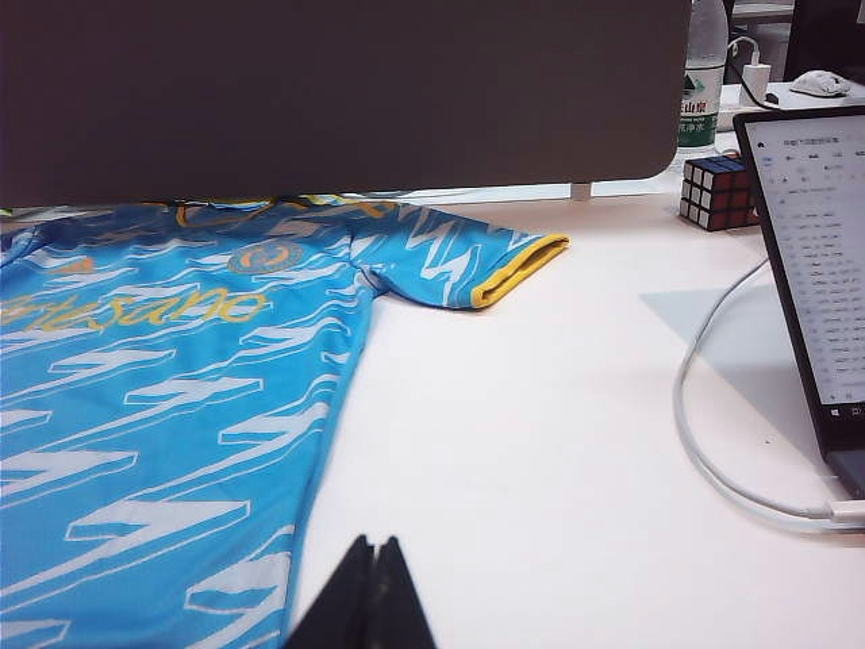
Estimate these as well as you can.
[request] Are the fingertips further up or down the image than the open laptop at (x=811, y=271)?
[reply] down
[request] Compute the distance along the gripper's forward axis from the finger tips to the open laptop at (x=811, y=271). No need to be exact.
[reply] about 10 inches
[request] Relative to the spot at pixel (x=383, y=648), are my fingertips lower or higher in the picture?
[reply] higher
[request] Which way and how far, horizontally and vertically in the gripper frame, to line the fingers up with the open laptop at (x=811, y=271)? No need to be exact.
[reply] 9 inches to the right, 3 inches down
